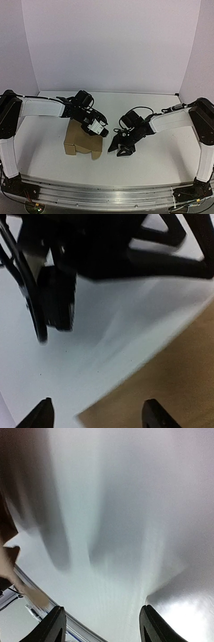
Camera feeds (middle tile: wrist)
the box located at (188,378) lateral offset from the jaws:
Right 8.0 cm.
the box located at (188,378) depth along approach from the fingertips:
4.2 cm.
